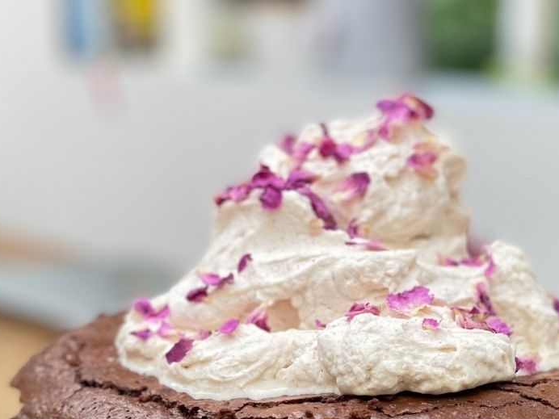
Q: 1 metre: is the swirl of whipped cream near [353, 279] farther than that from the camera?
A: no
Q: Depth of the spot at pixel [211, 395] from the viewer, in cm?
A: 58.5 centimetres
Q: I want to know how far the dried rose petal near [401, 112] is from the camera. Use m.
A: 0.641 metres
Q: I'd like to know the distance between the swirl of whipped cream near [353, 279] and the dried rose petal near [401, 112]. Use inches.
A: 3.0 inches
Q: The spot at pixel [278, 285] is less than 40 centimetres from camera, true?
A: no
